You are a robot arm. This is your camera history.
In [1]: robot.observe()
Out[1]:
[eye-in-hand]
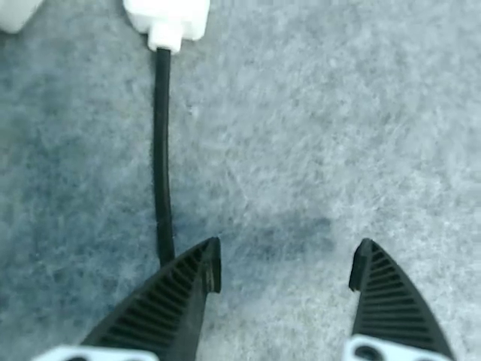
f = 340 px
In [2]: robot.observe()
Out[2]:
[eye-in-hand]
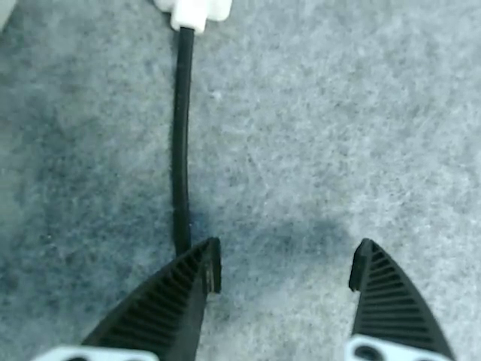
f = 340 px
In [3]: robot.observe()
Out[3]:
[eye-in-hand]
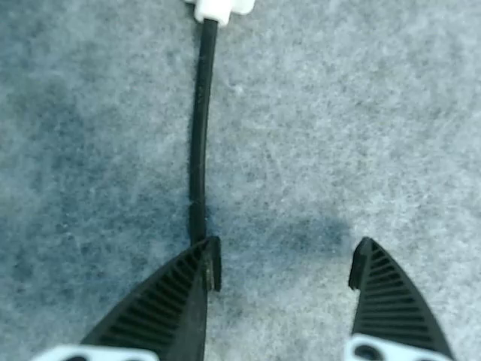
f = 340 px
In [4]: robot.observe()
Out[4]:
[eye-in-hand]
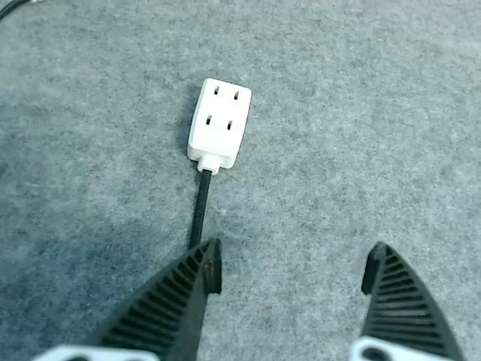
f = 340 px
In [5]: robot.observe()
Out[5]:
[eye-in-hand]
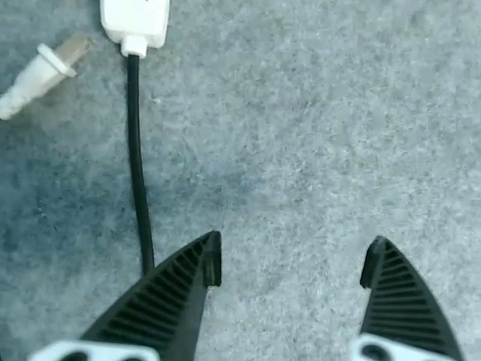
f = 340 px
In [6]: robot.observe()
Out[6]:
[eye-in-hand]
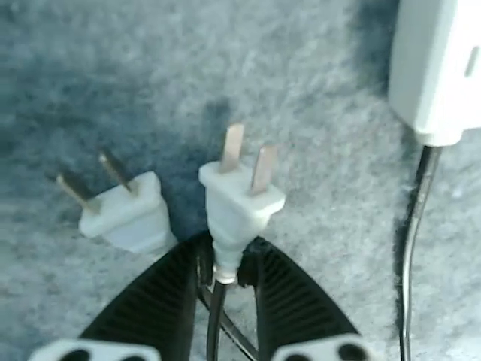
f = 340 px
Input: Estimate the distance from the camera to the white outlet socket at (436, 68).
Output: 7.6 cm
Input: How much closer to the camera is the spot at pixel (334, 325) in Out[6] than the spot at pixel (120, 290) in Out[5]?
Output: 7.9 cm
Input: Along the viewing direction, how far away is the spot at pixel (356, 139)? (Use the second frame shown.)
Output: 13.0 cm
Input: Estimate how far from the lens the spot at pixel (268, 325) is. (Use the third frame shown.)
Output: 12.3 cm
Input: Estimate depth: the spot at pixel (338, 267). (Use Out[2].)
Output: 12.7 cm
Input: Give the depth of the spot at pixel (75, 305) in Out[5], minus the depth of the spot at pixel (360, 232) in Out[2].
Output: 3.0 cm
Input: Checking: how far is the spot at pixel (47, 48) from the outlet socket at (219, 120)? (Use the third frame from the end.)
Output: 12.3 cm
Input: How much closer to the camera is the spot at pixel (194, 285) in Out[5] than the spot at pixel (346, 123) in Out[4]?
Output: 13.4 cm
